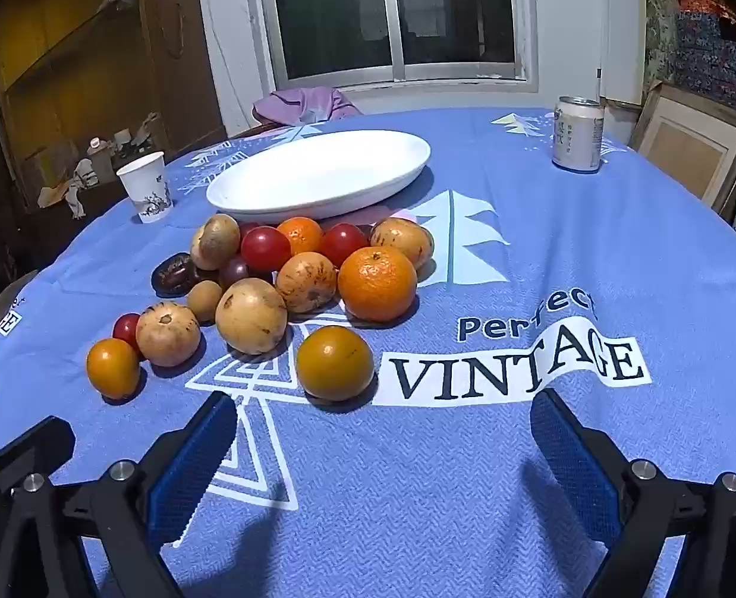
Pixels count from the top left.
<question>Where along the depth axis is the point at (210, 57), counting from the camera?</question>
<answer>125.0 cm</answer>
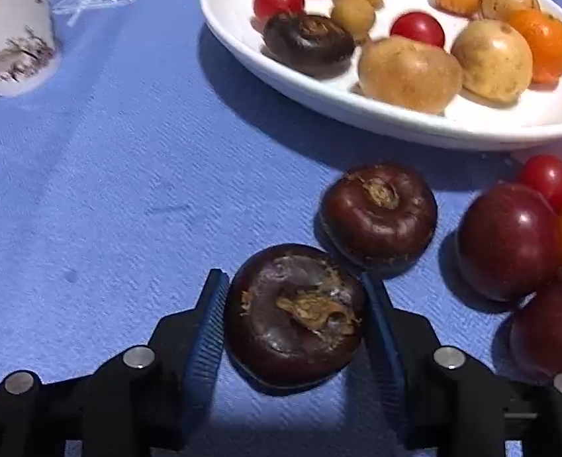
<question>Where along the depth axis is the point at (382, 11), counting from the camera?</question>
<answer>24.2 cm</answer>
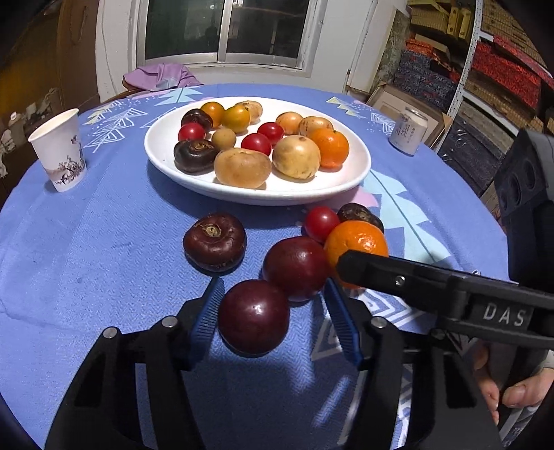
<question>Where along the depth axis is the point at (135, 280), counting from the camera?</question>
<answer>11.9 cm</answer>
